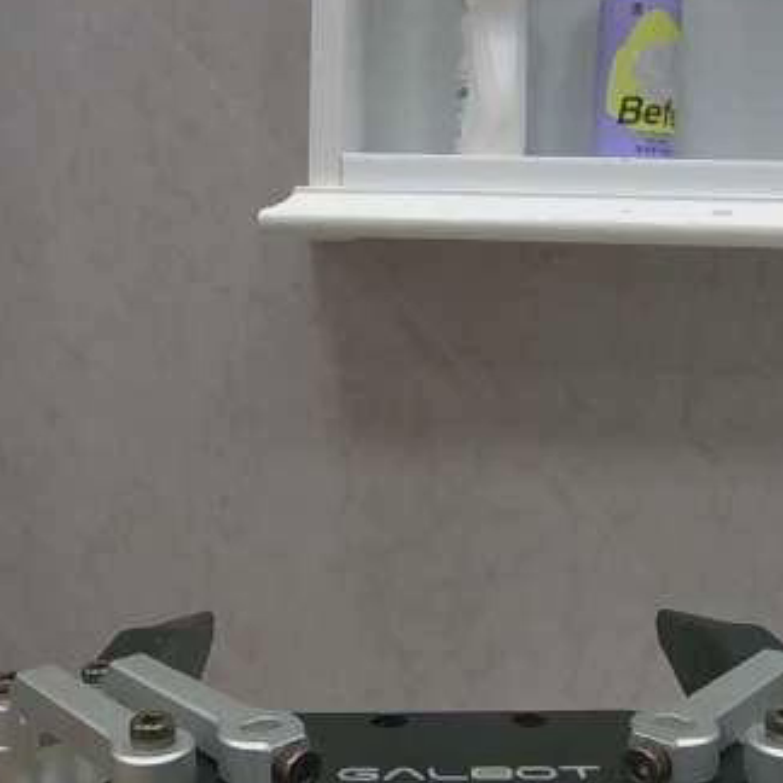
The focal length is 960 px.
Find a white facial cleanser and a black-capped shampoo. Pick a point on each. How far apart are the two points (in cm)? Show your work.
White facial cleanser: pixel (494, 18), depth: about 50.8 cm
Black-capped shampoo: pixel (648, 49), depth: about 49.7 cm
Difference in the image plane: about 8.2 cm
Depth difference = 50.8 - 49.7 = 1.1 cm
Distance = sqrt(difference in the image plane^2 + depth difference^2) = sqrt(8.2^2 + 1.1^2) = 8.3 cm
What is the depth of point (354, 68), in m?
0.521
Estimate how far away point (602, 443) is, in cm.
58.6
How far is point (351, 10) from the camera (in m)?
0.504
